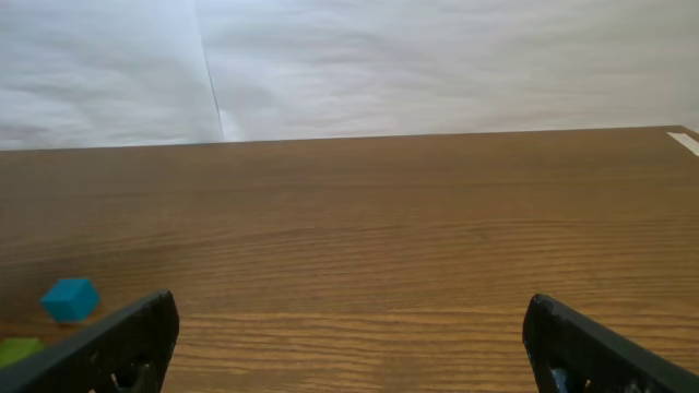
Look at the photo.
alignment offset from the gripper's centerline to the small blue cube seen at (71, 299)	Left by 9.5 in; down by 5.8 in.
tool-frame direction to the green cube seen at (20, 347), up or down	Down.
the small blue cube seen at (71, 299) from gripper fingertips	12.6 in.
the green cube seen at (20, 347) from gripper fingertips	12.1 in.
